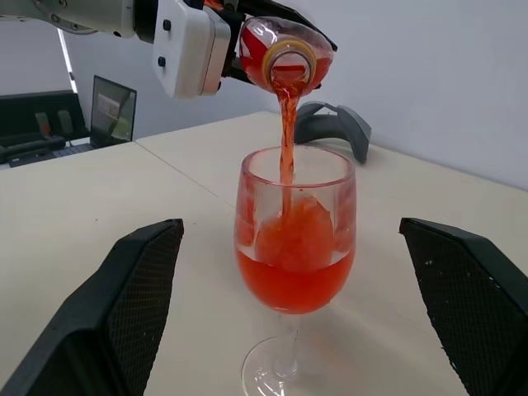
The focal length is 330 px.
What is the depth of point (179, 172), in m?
0.543
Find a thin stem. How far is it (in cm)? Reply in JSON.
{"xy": [285, 366], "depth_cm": 25.0}
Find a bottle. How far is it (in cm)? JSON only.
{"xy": [285, 55], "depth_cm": 17.8}
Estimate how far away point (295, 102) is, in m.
0.187
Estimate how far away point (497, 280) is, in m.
0.064
